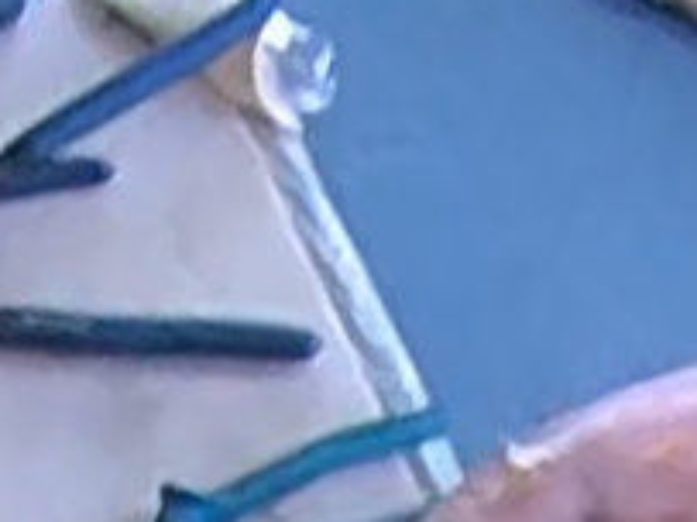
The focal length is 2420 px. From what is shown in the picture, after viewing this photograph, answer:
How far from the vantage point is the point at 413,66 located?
949 mm

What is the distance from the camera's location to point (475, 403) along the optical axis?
848mm

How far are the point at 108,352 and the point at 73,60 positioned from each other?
5.73 inches

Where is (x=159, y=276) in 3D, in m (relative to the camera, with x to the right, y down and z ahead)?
(-0.071, 0.006, 0.916)

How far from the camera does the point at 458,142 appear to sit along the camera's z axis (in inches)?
36.25

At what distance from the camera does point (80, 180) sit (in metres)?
0.91

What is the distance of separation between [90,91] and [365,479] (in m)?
0.20

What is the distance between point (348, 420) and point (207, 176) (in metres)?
0.13

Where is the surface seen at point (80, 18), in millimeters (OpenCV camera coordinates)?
(-106, -96, 974)

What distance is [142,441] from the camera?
0.85m

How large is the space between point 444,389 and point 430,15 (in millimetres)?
184

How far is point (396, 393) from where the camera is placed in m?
0.86

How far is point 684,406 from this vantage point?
9.04 inches

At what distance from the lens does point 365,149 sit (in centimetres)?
92.7

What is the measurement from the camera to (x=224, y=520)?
0.82 m

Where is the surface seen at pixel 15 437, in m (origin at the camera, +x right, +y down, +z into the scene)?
(-0.116, 0.062, 0.849)
